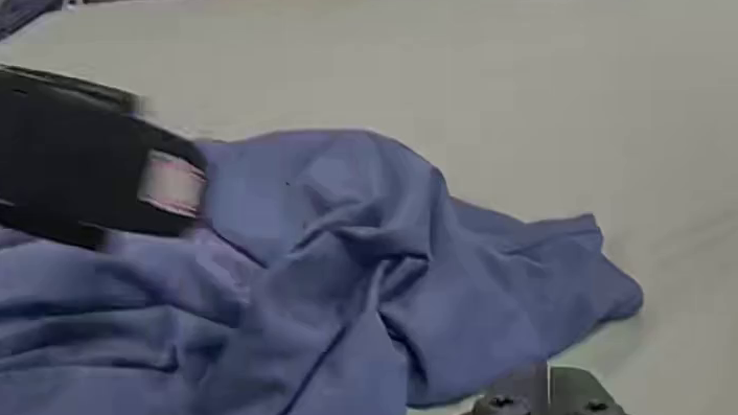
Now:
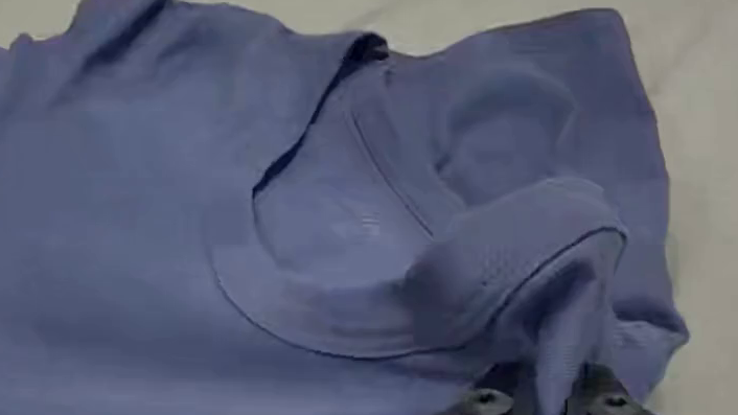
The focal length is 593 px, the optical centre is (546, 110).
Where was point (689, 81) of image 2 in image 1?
out of view
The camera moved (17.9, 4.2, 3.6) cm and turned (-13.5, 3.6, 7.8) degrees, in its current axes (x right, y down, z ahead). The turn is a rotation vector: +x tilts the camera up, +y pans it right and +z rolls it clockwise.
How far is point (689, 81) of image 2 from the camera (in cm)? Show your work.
Same point in image 1: out of view, so can't triangulate
Estimated depth ≈ 27.6 cm
